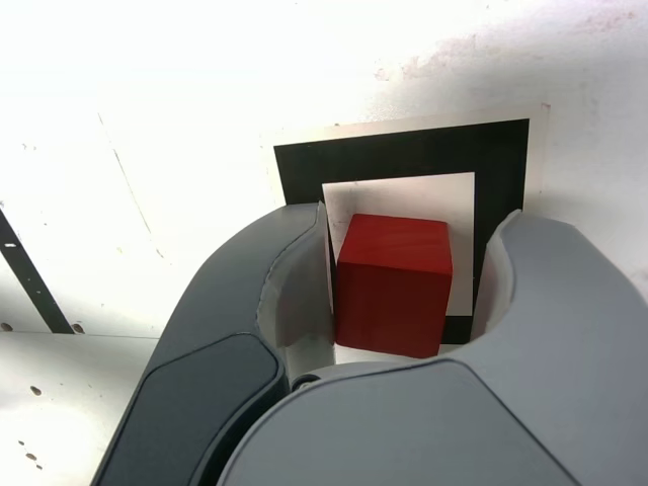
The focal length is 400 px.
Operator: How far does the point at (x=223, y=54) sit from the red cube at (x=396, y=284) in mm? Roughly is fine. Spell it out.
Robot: One hundred ten millimetres
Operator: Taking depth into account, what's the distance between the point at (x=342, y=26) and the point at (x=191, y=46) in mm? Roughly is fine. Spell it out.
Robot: Sixty millimetres
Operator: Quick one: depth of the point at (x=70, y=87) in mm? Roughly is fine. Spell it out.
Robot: One hundred seventy-five millimetres
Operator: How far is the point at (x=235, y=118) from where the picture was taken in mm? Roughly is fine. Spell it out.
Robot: One hundred sixty-four millimetres
